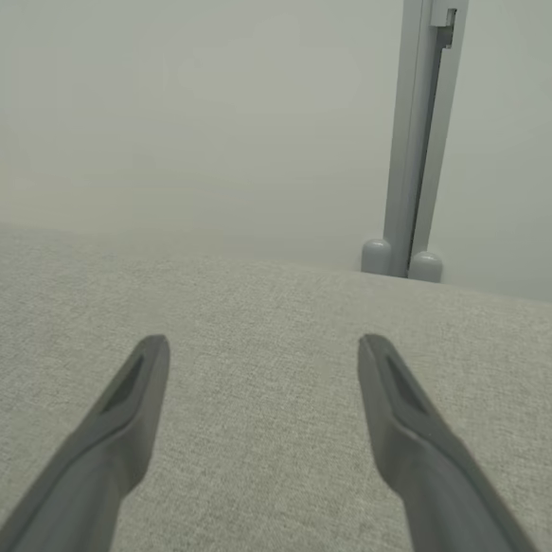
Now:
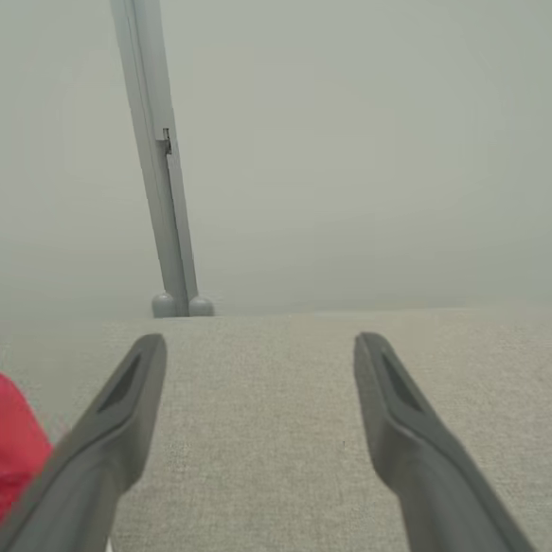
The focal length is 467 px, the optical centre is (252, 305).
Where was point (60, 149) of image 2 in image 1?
[298, 32]
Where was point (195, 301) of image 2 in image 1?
[421, 256]
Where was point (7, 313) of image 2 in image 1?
[198, 229]
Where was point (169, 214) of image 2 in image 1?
[419, 135]
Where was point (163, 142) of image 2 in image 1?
[442, 30]
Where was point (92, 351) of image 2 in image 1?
[341, 321]
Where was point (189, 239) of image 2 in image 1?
[439, 172]
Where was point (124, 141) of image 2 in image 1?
[385, 26]
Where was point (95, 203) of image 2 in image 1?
[325, 109]
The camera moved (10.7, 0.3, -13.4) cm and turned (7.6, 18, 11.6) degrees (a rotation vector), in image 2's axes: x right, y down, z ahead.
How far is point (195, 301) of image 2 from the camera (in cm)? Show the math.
Same point in image 1: (421, 256)
Lens distortion: small
With the camera's turn undone = (421, 256) rotated by (-7.6, -18, -11.6) degrees = (261, 303)
Parallax in x = 261 − 195 = 66 px
Pixels from centre = 261 − 252 = 9 px
Depth = (focal length × move right − pixels from centre × move ahead) / parallax = (467 × 10.7 − 9 × (-13.4)) / 66 = (4996.9 − (-120.6)) / 66 = 5117.5 / 66 = 77.5 cm
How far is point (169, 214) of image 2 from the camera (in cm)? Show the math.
Same point in image 1: (419, 135)
Lens distortion: small
With the camera's turn undone = (419, 135) rotated by (-7.6, -18, -11.6) degrees = (235, 196)
Parallax in x = 235 − 169 = 66 px
Pixels from centre = 235 − 252 = -17 px
Depth = (focal length × move right − pixels from centre × move ahead) / parallax = (467 × 10.7 − (-17) × (-13.4)) / 66 = (4996.9 − 227.8) / 66 = 4769.1 / 66 = 72.3 cm
